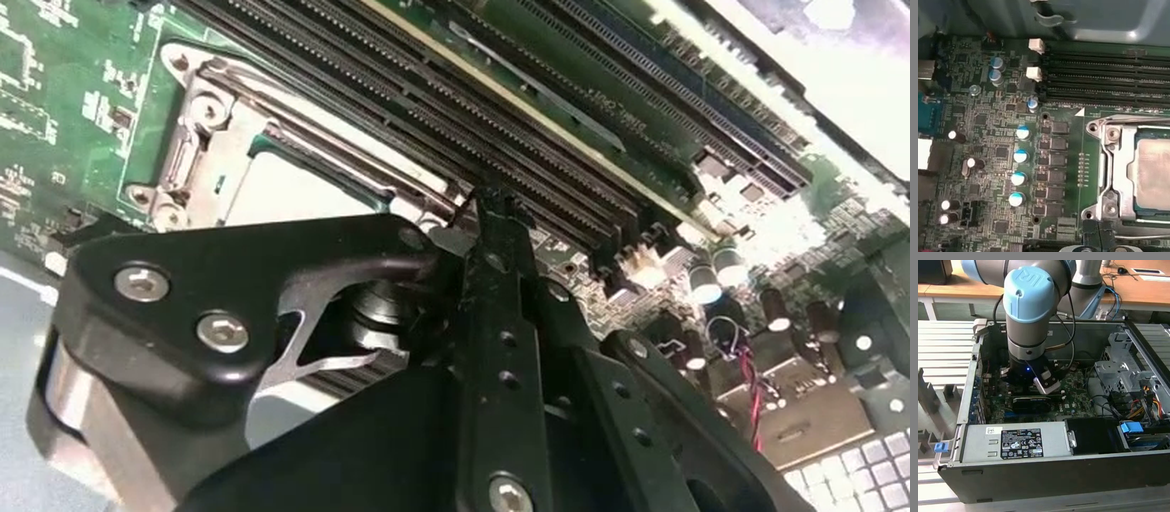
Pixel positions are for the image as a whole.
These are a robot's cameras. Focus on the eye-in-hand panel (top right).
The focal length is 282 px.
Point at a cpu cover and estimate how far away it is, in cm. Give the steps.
Location: (1165, 124)
Edges: (1164, 117), (1164, 238)
Size in the image = 238 − 117 = 121 px
True size ≈ 7.5 cm
Depth = focal length × true size / size in the image = 282 × 7.5 / 121 = 17.5 cm
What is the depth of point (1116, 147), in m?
0.180
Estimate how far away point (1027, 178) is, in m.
0.177
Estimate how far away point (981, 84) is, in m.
0.193
